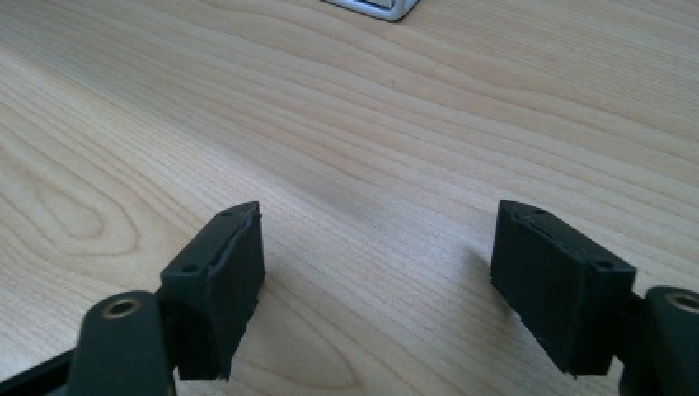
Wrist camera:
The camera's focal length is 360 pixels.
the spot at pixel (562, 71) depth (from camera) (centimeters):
15.3
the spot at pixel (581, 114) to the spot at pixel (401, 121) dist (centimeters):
7.2
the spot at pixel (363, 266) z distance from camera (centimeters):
10.8
